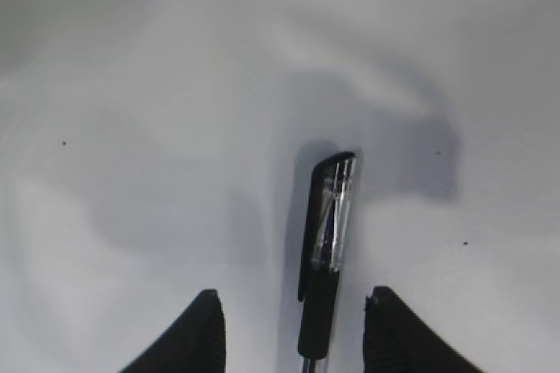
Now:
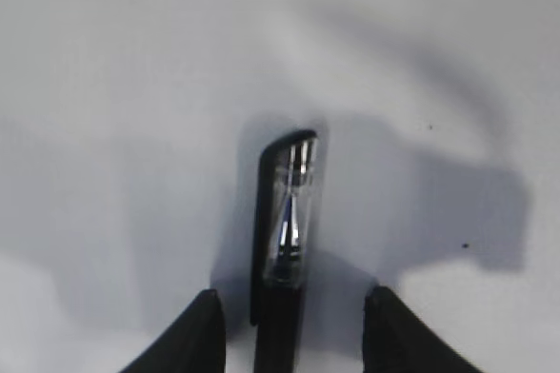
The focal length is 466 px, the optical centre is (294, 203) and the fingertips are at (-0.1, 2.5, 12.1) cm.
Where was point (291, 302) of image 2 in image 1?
[331, 282]
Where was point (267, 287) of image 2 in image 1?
[313, 269]
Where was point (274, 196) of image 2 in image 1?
[323, 199]
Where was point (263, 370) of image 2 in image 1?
[306, 336]
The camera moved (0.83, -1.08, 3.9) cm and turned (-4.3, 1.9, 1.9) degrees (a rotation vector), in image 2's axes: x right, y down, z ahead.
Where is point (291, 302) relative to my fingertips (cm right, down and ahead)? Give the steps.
Match in image 1: (331, 282)
Lens distortion: small
Corrected for the turn = (331, 282) rotated by (4.3, -1.9, -1.9) degrees = (317, 245)
Parallax in y = 245 - 302 = -57 px
Pixels from centre = 245 - 203 = 42 px
Depth = (focal length * move down - pixels from centre * move ahead) / parallax = (466 * (-1.08) - 42 * 3.9) / (-57) = (-503.28 - 163.8) / (-57) = -667.08 / (-57) = 11.7 cm
Right of the camera = (x - centre x) * depth / focal length = (291 - 294) * 11.7 / 466 = -0.1 cm
Down from the camera = (y - centre y) * depth / focal length = (302 - 203) * 11.7 / 466 = 2.5 cm
From the fingertips = (right, down, depth) - fingertips = (-0.1, 2.5, 11.7) - (-0.1, 2.5, 12.1) = (0.0, 0.0, -0.4) cm
Between the fingers? yes
